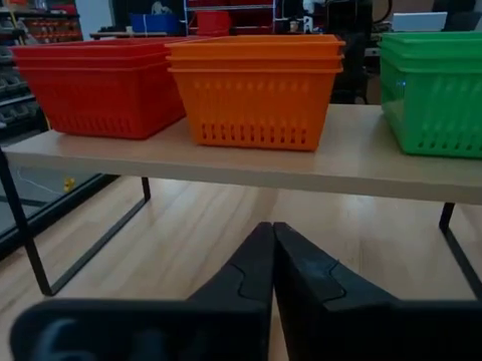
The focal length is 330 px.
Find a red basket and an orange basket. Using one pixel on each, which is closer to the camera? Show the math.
Red basket: at (118, 103), depth ≈ 24.5 cm
Orange basket: at (257, 108), depth ≈ 22.1 cm
Comparison: 22.1 < 24.5
Closer: orange basket
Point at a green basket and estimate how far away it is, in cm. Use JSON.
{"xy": [473, 84], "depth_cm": 19.0}
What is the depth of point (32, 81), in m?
0.25
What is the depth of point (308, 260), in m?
0.08
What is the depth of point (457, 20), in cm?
363.5
